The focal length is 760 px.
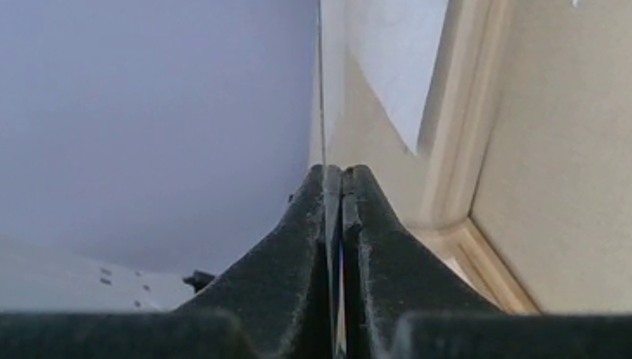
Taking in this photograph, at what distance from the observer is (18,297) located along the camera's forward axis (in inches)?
19.50

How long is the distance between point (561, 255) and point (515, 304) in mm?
49

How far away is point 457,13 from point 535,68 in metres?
0.083

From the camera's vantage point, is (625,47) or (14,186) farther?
(14,186)

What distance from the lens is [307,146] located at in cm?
85.9

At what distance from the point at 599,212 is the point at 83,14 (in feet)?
1.988

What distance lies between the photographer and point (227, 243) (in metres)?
0.876

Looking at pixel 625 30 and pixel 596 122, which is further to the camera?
pixel 596 122

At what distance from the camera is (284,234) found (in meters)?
0.106

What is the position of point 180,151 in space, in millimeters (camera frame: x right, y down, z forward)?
(-147, -32, 831)

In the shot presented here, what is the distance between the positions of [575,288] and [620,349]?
0.316 meters

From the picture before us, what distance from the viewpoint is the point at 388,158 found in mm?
567

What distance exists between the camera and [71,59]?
30.60 inches

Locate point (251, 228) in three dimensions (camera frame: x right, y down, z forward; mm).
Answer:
(-73, 54, 877)

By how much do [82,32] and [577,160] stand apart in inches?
23.08

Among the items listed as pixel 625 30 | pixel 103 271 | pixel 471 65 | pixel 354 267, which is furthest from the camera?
pixel 103 271

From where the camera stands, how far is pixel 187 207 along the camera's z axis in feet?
2.792

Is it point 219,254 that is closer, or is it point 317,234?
point 317,234

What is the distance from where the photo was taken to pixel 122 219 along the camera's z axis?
32.99 inches

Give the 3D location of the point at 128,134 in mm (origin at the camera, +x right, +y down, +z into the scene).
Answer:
(-199, -49, 812)

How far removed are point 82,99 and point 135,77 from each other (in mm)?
59

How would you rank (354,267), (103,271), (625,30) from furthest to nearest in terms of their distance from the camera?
1. (103,271)
2. (625,30)
3. (354,267)

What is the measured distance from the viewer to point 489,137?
0.409 metres
